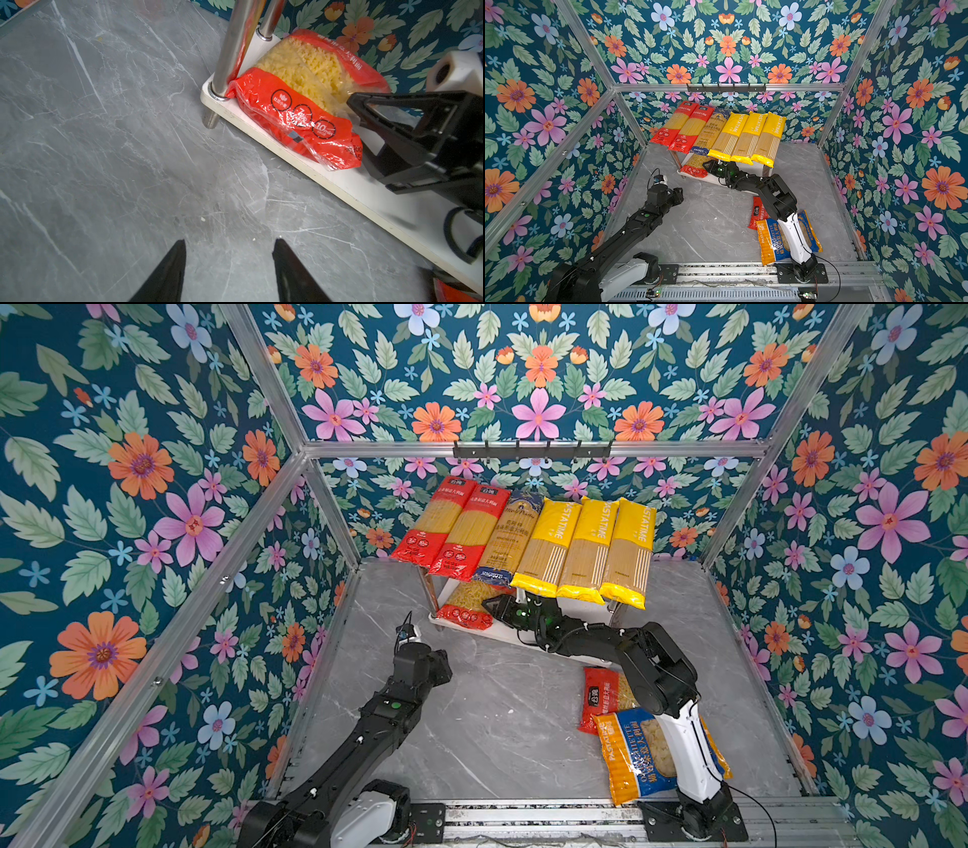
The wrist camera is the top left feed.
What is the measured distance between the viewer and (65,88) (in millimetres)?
212

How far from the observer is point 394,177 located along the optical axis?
17.8 cm

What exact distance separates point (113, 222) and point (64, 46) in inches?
9.55

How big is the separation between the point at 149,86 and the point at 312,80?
226 mm

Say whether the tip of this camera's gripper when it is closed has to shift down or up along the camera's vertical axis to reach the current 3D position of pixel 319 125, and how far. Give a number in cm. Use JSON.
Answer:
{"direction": "up", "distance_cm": 7.7}

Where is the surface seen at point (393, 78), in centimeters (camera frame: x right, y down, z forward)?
(45.1, -19.3, 46.6)

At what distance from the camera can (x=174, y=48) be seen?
299mm

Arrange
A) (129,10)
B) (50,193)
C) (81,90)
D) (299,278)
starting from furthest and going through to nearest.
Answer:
1. (129,10)
2. (81,90)
3. (50,193)
4. (299,278)

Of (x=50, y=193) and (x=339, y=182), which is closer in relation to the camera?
(x=50, y=193)

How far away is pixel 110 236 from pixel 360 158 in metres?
0.268

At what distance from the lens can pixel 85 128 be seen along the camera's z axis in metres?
0.202

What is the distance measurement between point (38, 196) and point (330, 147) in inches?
11.59

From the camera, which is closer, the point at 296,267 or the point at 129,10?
the point at 296,267

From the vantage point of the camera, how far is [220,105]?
0.199 metres

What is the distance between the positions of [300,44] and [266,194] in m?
0.198

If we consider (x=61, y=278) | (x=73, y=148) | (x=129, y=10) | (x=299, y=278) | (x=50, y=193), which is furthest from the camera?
(x=129, y=10)

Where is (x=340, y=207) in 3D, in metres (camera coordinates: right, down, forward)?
(0.181, 0.086, 0.278)

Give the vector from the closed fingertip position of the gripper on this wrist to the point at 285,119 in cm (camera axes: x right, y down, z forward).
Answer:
(5.6, -8.3, 8.0)

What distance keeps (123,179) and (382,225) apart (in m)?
0.330

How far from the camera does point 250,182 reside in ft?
0.801

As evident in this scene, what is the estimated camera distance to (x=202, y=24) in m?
0.352

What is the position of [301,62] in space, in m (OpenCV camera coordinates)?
(0.085, -0.103, 0.205)

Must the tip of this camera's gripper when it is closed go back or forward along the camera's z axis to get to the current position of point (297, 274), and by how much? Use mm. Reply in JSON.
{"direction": "back", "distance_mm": 28}

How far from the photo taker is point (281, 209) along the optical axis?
0.242 metres

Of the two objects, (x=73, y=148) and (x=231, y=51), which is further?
(x=73, y=148)

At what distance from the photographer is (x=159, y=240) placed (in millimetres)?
182

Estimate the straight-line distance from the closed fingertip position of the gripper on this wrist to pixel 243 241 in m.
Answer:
0.127
